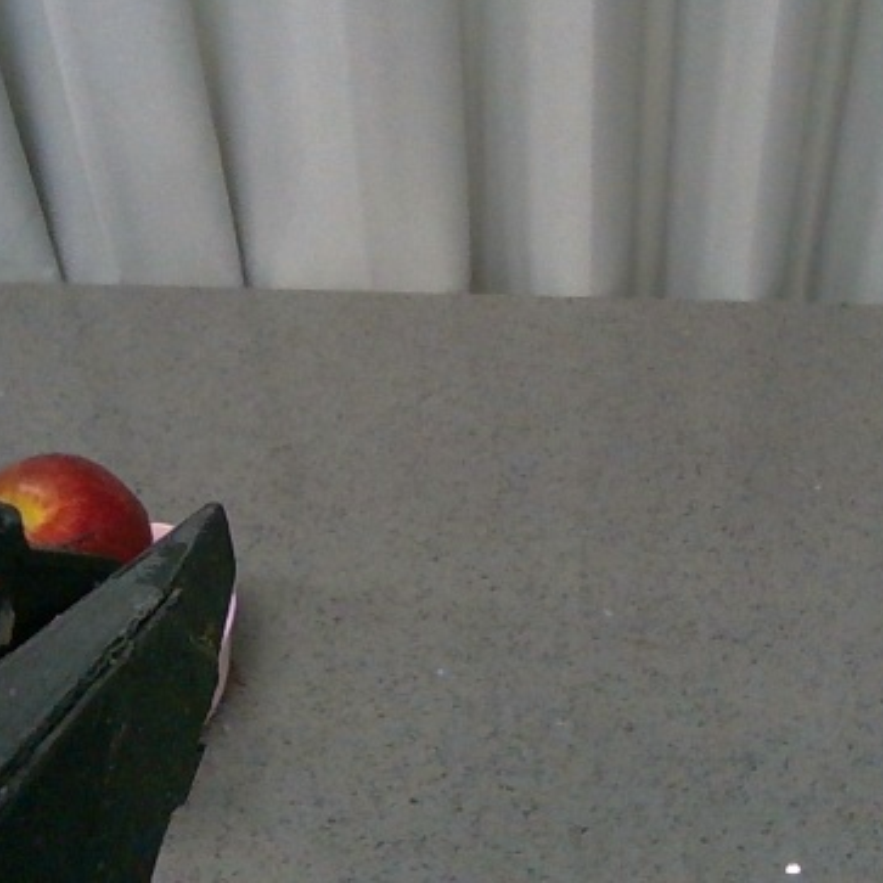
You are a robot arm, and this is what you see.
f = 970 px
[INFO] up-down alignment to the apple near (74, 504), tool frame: Down by 17 cm.
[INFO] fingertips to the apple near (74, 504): 32 cm.
